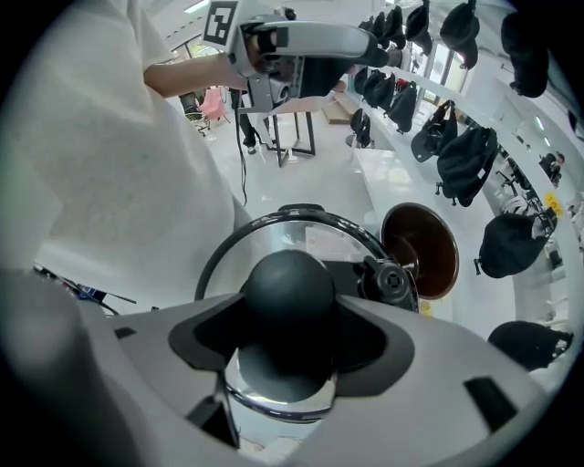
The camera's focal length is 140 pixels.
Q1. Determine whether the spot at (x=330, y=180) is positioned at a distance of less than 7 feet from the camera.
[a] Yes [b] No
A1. a

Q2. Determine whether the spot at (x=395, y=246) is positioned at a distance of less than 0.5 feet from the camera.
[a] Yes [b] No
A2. b

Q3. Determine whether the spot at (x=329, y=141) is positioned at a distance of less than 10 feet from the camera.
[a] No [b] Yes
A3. b

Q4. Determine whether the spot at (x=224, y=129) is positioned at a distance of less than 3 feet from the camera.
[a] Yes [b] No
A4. b

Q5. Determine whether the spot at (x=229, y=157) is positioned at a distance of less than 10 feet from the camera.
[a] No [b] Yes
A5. b

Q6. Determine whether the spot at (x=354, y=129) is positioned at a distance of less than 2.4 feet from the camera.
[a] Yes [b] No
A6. b

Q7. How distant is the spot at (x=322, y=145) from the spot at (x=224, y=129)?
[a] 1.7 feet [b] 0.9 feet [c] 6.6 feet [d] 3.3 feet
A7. c

